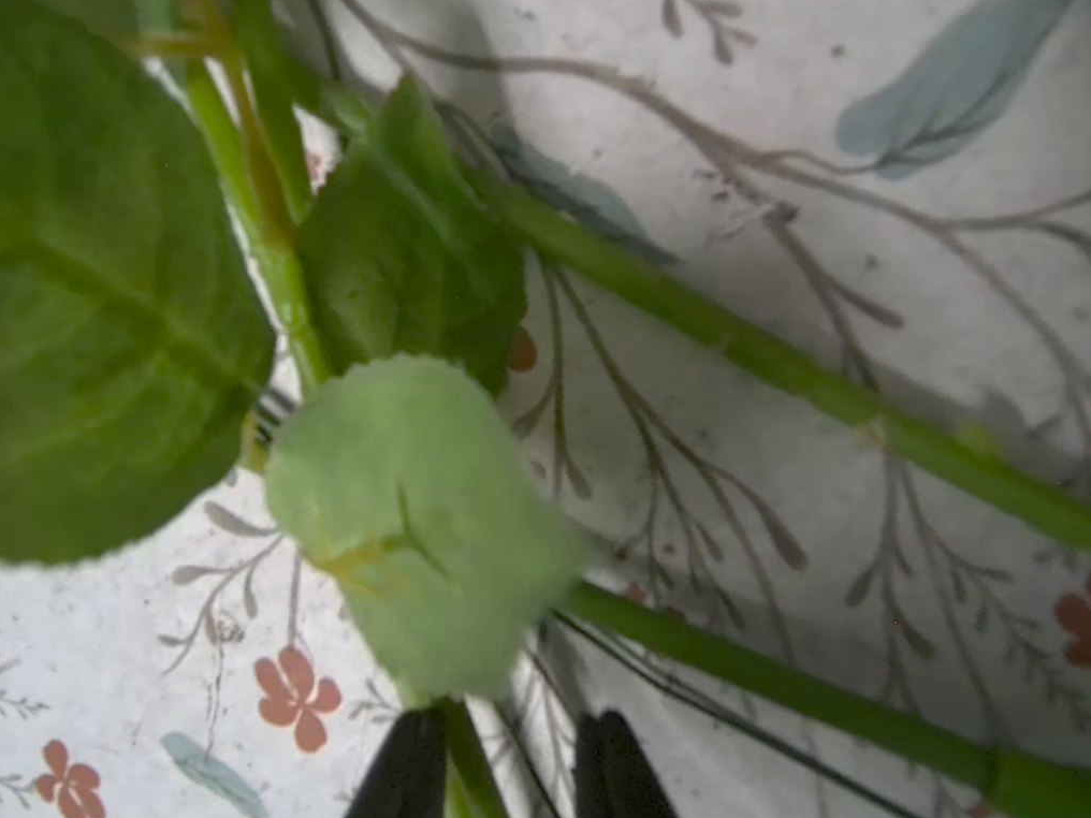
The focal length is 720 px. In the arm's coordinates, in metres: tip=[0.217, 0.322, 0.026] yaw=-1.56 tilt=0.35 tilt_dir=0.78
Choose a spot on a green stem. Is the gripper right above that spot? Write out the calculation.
Green stem: at (500, 817)
Spot straight below the gripper: (549, 659)
Error right in the picture: about -0.006 m
Error up in the picture: about -0.024 m
Picture right, in the arm's axes = (cos(yaw), sin(yaw)) = (cos(-1.56), sin(-1.56)) = (0.011, -1.000)
Picture up, in the arm's axes = (-sin(yaw), cos(yaw)) = (1.000, 0.011)
Move = error right * picture right + error up * picture up = -0.006 * (0.011, -1.000) + (-0.024) * (1.000, 0.011) = (-0.024, 0.006) m
Target = tip + move = (0.217, 0.322) + (-0.024, 0.006) = (0.193, 0.328) m
Distance to move = sqrt((-0.024)^2 + 0.006^2) = 0.025 m
Lined up (within 0.02 m)? 0.025 >= 0.02, so no
